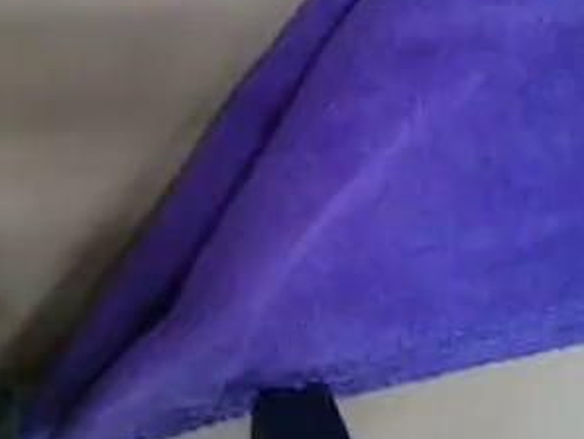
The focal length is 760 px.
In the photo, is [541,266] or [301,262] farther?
[541,266]

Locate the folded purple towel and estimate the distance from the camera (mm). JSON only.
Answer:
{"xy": [537, 65], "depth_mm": 155}

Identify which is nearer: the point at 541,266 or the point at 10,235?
the point at 10,235

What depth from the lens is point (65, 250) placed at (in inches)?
5.91

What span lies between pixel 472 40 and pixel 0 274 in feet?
0.336

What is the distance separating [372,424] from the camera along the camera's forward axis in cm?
19.3

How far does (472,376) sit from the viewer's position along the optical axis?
0.197 m

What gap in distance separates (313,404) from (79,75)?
7.2cm

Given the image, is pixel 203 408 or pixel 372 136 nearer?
pixel 372 136

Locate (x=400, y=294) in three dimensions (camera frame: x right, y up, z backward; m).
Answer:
(0.022, -0.015, -0.164)

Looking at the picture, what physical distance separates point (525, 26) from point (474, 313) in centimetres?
6.2

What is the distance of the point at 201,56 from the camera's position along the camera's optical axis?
14.3 centimetres

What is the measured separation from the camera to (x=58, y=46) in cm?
13.4

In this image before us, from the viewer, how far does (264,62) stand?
0.145 meters

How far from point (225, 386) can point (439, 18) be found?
8.5 centimetres

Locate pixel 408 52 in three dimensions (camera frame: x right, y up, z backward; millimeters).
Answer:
(21, 31, -143)

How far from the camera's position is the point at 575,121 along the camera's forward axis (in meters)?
0.164

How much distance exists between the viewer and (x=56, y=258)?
15.0 centimetres
